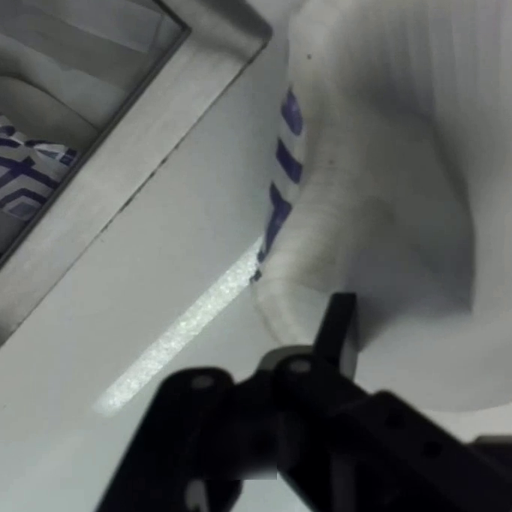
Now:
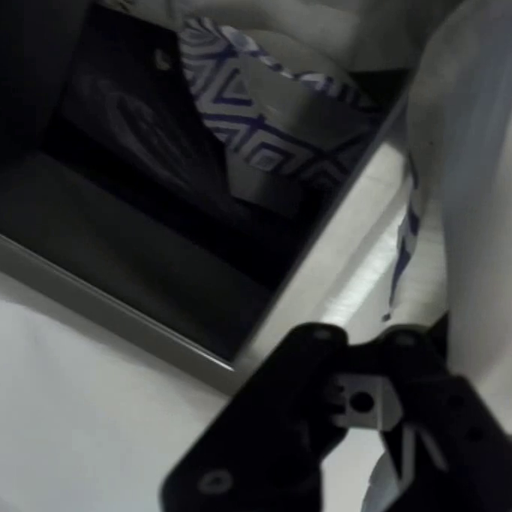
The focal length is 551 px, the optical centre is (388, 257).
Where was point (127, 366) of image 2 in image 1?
out of view
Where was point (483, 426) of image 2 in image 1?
on the gripper
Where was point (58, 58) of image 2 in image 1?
out of view
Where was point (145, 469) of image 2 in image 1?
out of view
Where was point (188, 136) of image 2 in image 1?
out of view
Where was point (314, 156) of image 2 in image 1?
hidden
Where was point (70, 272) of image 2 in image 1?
out of view
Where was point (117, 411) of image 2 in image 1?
out of view
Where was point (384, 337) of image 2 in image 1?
on the gripper
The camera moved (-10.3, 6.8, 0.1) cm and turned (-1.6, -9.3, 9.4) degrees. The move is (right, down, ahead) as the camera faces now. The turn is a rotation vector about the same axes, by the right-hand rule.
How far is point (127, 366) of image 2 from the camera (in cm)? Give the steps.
Same point in image 1: out of view, so can't triangulate
Depth by eye ~ 25.4 cm
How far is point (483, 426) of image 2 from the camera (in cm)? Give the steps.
Same point in image 1: it moves with the camera, so can't triangulate
Depth by eye ~ 9.0 cm
